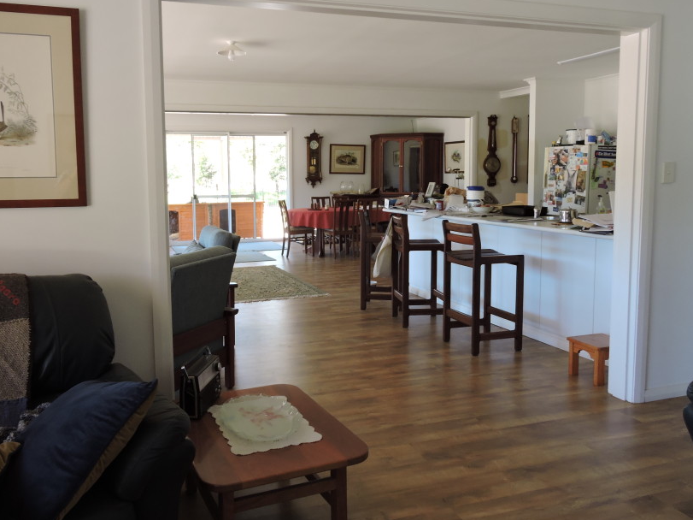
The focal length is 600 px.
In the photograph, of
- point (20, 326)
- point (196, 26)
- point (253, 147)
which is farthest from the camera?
point (253, 147)

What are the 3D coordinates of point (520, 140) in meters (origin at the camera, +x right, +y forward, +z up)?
(2.42, 8.48, 1.67)

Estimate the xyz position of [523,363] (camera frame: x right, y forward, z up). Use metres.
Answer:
(1.19, 4.16, -0.70)

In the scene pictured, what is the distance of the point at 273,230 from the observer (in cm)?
1106

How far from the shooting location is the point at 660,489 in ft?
8.42

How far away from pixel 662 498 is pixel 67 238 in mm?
2576

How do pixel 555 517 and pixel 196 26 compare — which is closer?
pixel 555 517

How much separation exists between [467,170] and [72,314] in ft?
22.5

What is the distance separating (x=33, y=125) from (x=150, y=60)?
1.68 feet

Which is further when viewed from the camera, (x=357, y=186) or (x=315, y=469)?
(x=357, y=186)

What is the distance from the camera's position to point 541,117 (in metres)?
7.24

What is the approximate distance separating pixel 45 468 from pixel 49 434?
0.10 m

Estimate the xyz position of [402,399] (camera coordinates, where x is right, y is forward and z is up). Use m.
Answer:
(0.32, 3.49, -0.79)

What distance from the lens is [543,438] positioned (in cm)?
302

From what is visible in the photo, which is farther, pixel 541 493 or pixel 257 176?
pixel 257 176

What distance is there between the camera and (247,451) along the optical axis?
2.04 meters

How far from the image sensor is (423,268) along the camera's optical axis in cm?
616

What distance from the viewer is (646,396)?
11.5 feet

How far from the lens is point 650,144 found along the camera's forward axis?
328cm

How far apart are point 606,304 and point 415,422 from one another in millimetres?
1708

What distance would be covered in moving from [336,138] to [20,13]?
8998mm

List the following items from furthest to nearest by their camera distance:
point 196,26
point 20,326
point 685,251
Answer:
point 196,26 → point 685,251 → point 20,326

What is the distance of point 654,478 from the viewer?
2.65 m
